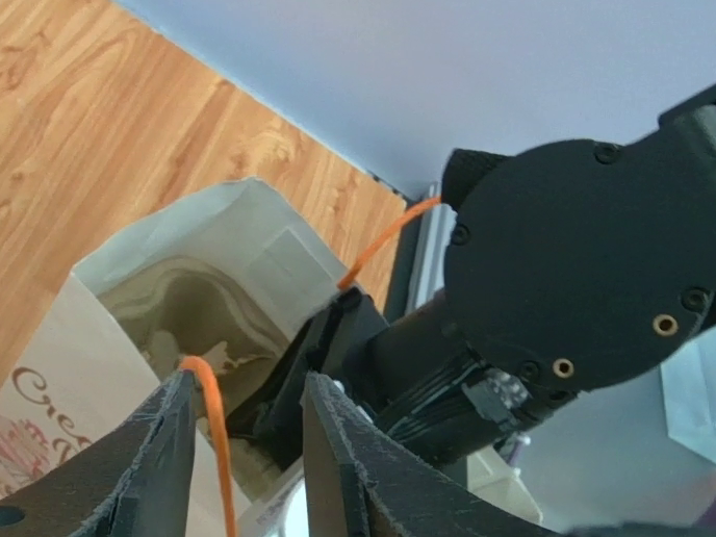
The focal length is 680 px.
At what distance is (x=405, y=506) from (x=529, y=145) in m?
0.79

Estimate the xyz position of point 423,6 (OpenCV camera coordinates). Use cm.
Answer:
(6.1, -26.2, 71.2)

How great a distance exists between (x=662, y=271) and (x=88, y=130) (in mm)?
560

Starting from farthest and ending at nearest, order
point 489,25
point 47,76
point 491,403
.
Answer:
point 489,25
point 47,76
point 491,403

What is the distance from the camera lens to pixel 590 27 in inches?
27.93

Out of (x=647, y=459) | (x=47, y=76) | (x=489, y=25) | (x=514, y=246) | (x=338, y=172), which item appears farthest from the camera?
(x=647, y=459)

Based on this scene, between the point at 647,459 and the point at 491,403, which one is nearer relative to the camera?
the point at 491,403

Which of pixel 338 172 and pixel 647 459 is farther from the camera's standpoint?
pixel 647 459

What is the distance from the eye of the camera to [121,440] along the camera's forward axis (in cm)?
9.5

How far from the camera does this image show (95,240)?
0.55 meters

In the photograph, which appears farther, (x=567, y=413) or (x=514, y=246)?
(x=567, y=413)

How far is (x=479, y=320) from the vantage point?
16.5 centimetres

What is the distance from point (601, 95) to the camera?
0.76 metres

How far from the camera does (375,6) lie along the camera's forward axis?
71.8cm

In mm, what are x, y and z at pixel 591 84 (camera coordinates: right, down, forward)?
(237, -189, 757)

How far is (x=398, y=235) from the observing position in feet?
2.62

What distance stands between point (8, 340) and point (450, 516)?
47.2cm

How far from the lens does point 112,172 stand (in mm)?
592

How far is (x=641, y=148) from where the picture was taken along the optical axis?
0.15m

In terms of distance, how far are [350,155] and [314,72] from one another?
120 millimetres

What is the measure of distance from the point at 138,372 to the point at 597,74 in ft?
2.12

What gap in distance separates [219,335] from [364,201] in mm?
463

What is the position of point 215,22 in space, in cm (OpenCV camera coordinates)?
(-16.0, -27.4, 75.1)
